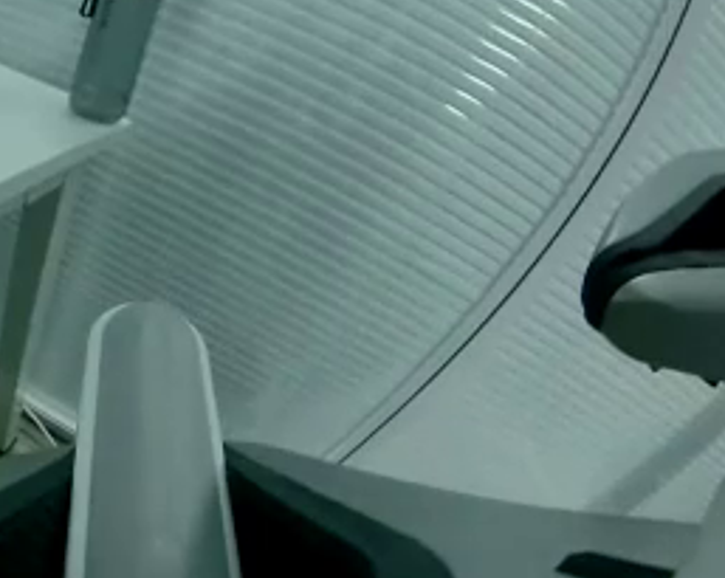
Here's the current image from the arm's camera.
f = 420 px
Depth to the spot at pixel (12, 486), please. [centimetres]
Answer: 5.6 cm
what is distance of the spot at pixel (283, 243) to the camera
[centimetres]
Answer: 61.0 cm
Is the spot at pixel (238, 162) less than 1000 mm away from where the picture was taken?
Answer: yes
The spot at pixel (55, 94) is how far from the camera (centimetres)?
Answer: 38.4 cm
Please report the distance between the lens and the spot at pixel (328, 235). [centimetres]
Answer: 60.8 cm
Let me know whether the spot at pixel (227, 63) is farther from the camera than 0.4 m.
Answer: yes
